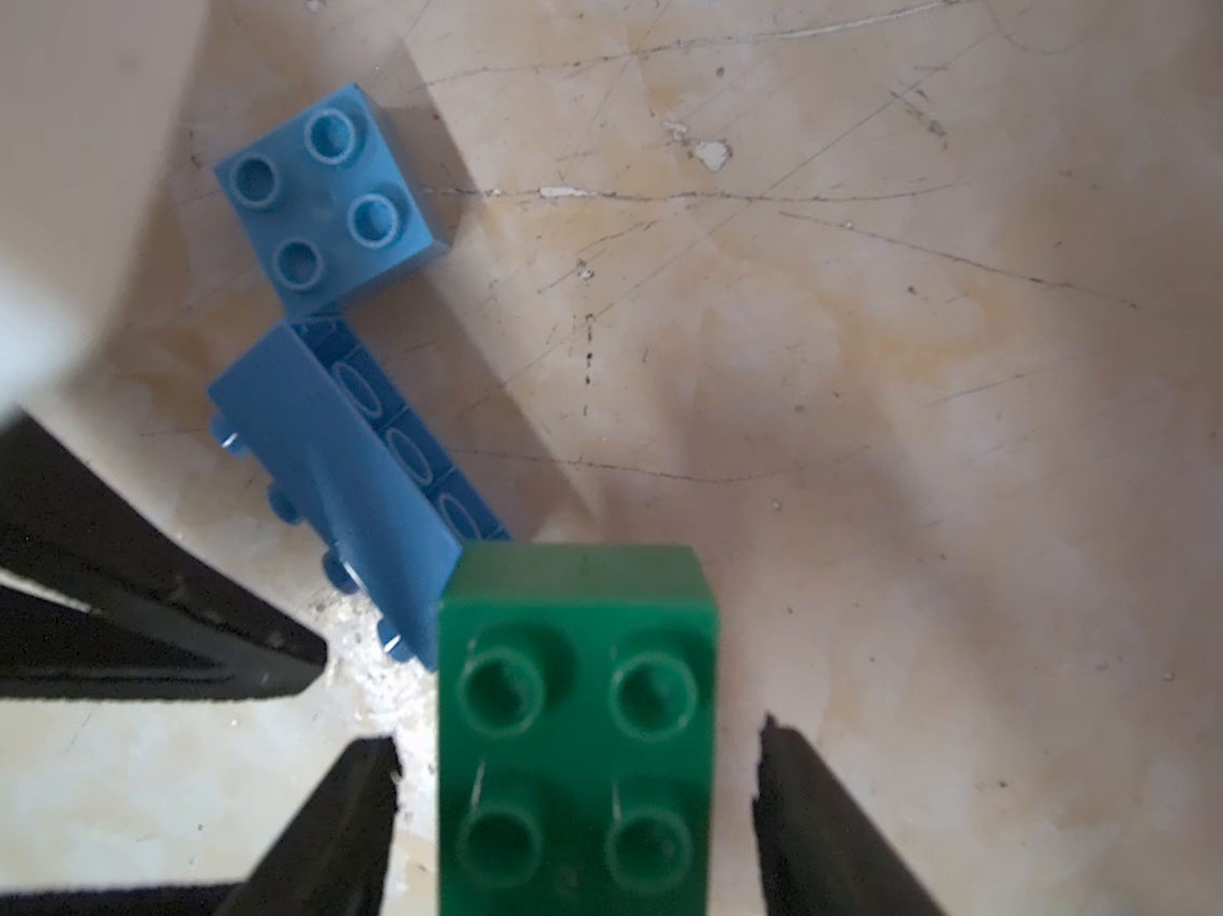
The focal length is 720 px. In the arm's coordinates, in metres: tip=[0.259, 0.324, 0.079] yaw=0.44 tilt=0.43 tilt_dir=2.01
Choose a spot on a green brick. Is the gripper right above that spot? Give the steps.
Green brick: pixel (577, 632)
Spot straight below the gripper: (570, 796)
Gap right in the picture ~ 0.000 m
Gap up in the picture ~ 0.024 m
Picture right, in the arm's axes = (cos(yaw), sin(yaw)) = (cos(0.44), sin(0.44)) = (0.905, 0.426)
Picture up, in the arm's axes = (-sin(yaw), cos(yaw)) = (-0.426, 0.905)
Move = gap right * picture right + gap up * picture up = 0.000 * (0.905, 0.426) + 0.024 * (-0.426, 0.905) = (-0.010, 0.022) m
Target = tip + move = (0.259, 0.324) + (-0.010, 0.022) = (0.249, 0.346) m
Length of the move = sqrt((-0.010)**2 + 0.022**2) = 0.024 m
Lined up (within 0.02 m)? 0.024 >= 0.02, so no
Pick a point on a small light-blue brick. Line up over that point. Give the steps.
Small light-blue brick: pixel (319, 191)
Spot straight below the gripper: (570, 796)
Gap right in the picture ~ -0.049 m
Gap up in the picture ~ 0.084 m
Picture right, in the arm's axes = (cos(yaw), sin(yaw)) = (cos(0.44), sin(0.44)) = (0.905, 0.426)
Picture up, in the arm's axes = (-sin(yaw), cos(yaw)) = (-0.426, 0.905)
Move = gap right * picture right + gap up * picture up = -0.049 * (0.905, 0.426) + 0.084 * (-0.426, 0.905) = (-0.080, 0.055) m
Target = tip + move = (0.259, 0.324) + (-0.080, 0.055) = (0.179, 0.379) m
Length of the move = sqrt((-0.080)**2 + 0.055**2) = 0.097 m
Already lined up (within 0.02 m)? 0.097 >= 0.02, so no
